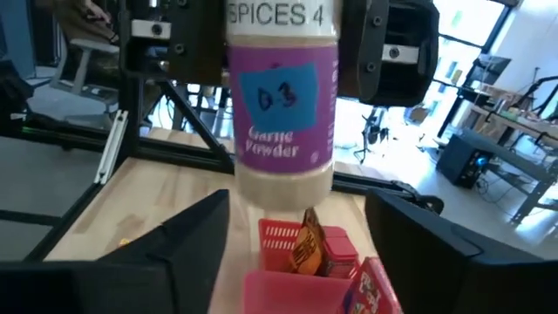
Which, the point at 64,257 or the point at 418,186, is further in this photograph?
the point at 418,186

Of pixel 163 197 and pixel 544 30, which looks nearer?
pixel 163 197

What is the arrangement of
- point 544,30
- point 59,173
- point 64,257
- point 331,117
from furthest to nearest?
point 544,30 → point 59,173 → point 64,257 → point 331,117

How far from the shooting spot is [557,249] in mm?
2451

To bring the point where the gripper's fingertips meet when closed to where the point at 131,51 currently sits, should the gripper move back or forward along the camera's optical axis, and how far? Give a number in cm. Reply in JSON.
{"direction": "forward", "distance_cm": 5.9}

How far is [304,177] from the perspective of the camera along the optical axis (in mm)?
110

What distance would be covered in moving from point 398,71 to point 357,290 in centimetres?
27.4

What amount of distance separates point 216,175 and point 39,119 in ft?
1.324

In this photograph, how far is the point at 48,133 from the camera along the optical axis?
601 millimetres

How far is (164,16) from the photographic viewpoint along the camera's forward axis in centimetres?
17.2

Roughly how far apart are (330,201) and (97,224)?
465mm

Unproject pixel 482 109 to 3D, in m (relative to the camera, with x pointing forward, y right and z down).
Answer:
(3.346, 2.447, -0.543)

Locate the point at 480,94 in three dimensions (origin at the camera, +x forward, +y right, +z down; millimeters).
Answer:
(3553, 2577, -765)

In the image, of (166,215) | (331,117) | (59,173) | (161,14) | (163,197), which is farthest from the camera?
(59,173)

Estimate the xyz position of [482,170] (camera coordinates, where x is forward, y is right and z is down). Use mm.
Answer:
(3093, 2261, 171)

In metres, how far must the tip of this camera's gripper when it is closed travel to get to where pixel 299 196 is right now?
0.004

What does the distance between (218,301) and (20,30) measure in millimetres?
3652

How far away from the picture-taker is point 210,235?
83mm

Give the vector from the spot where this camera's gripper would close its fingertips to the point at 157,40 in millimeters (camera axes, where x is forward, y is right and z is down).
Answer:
(58, -82, -87)

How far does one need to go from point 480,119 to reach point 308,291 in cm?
391.1

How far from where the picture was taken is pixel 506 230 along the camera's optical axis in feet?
8.339

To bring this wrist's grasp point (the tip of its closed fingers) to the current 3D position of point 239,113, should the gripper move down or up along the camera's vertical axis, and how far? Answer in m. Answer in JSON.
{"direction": "up", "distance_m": 0.034}

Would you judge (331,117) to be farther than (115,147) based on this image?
No

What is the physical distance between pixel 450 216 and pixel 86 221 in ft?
9.185

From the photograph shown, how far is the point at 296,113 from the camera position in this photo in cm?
10.2

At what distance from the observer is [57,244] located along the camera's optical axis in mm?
387

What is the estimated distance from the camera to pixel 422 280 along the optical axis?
74mm
